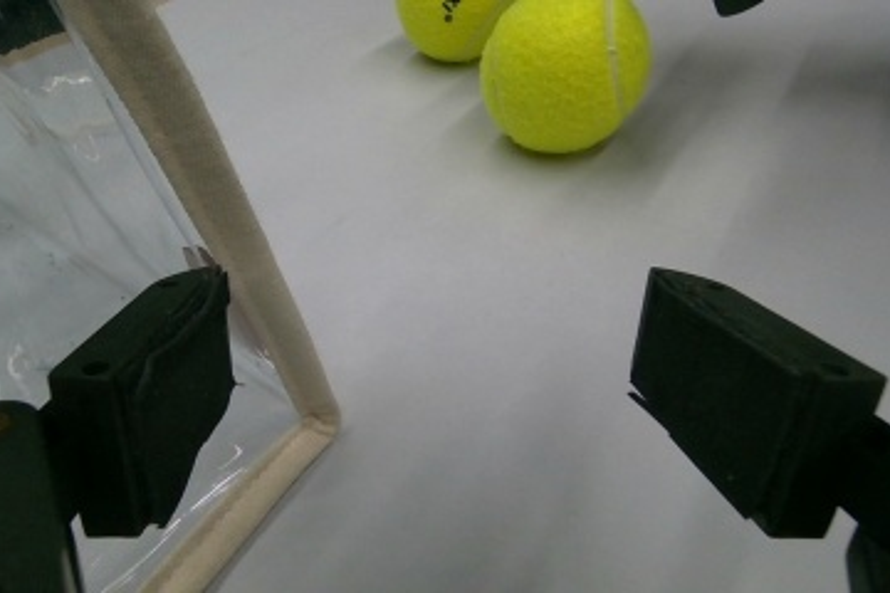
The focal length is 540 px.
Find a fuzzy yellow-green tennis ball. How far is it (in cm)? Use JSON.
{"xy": [564, 67], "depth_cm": 19.8}
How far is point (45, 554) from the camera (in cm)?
4.9
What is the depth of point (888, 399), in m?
0.145
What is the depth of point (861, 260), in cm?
18.7
